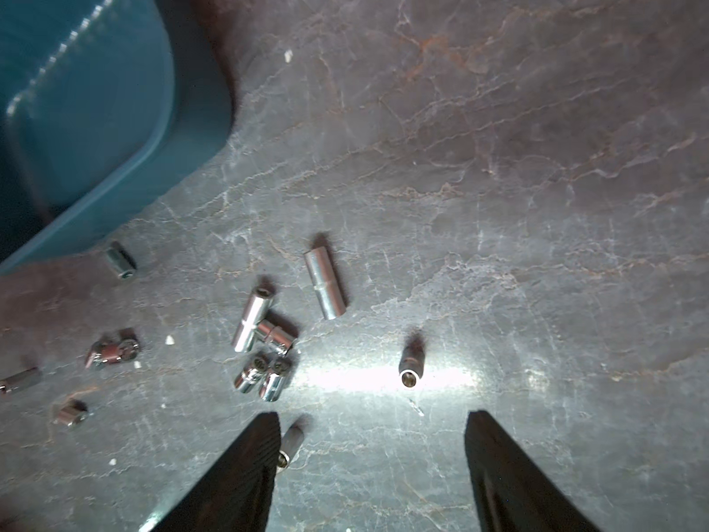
Input: How far is pixel (679, 80) from where the picture was taken?
Output: 5.9 inches
Input: Along the viewing direction, how far away is pixel (183, 330)?
Output: 10.7 inches
Input: The small socket seen at (291, 445) and pixel (442, 173): which of them is farther from the lens?
Output: the small socket seen at (291, 445)
